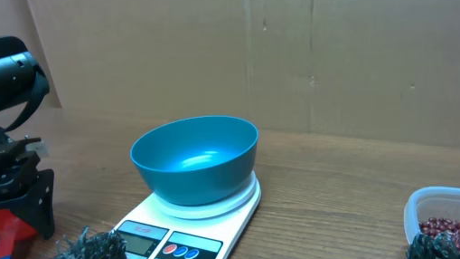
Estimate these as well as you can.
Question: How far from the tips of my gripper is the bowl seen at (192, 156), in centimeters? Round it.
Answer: 39 centimeters, roughly.

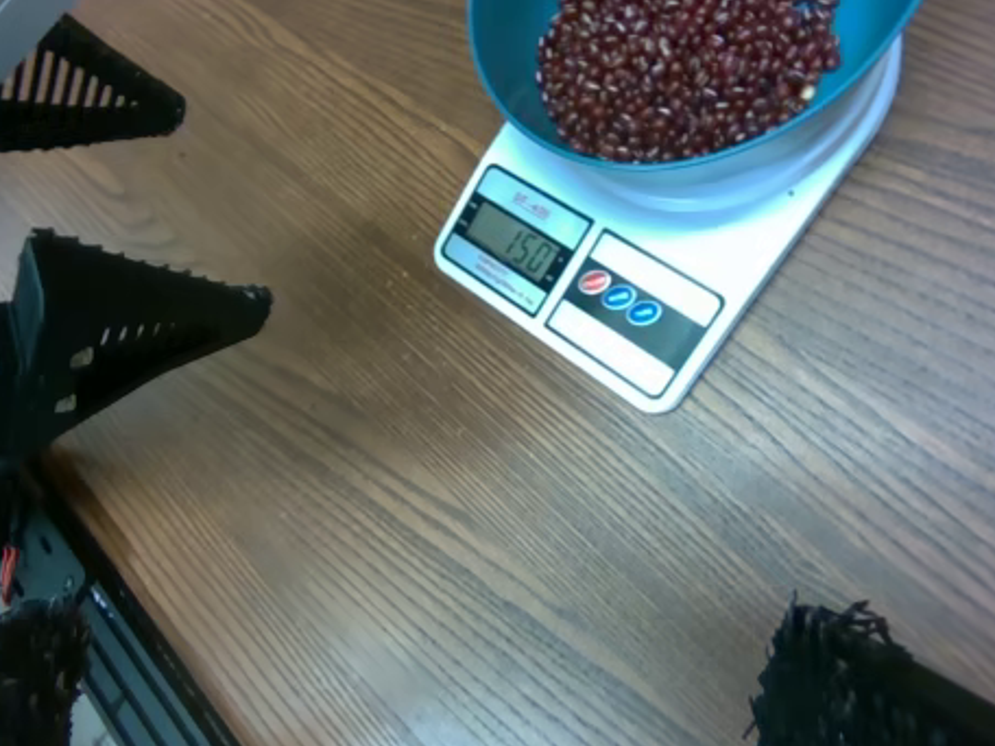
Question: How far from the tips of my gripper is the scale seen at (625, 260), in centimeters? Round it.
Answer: 27 centimeters, roughly.

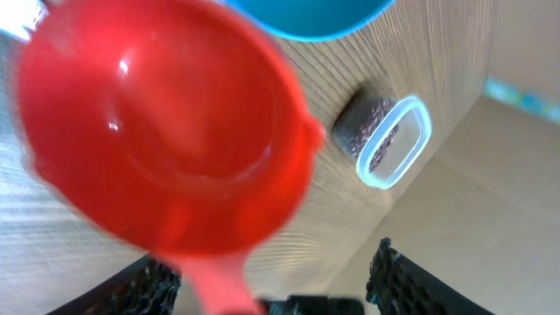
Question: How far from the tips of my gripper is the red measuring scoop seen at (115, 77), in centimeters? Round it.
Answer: 9 centimeters, roughly.

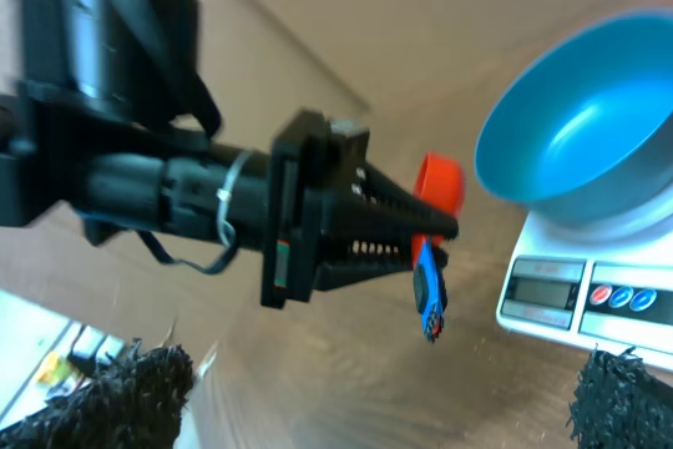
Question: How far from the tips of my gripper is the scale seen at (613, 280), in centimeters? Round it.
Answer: 25 centimeters, roughly.

